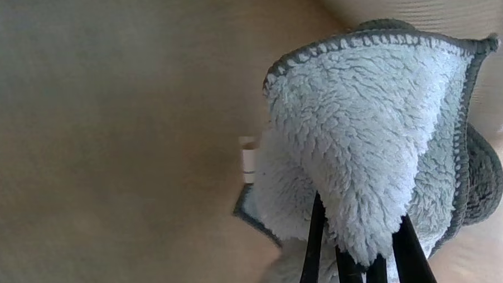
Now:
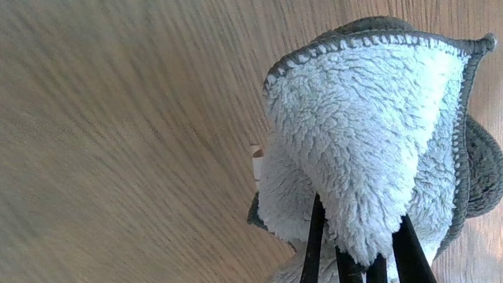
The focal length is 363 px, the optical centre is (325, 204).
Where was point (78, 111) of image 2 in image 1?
out of view
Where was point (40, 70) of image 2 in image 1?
out of view
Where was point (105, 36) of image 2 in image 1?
out of view
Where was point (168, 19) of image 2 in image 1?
[2, 264]
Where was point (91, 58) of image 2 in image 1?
out of view
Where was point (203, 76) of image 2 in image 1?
out of view
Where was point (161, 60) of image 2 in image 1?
out of view
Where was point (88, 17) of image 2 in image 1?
out of view
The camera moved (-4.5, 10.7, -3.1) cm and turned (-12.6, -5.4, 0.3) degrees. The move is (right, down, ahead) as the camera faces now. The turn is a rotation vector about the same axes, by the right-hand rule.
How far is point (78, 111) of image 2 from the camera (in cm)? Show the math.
Same point in image 1: out of view, so can't triangulate
Depth ≈ 21.8 cm
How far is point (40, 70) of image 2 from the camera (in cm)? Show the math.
Same point in image 1: out of view, so can't triangulate
Depth ≈ 20.3 cm
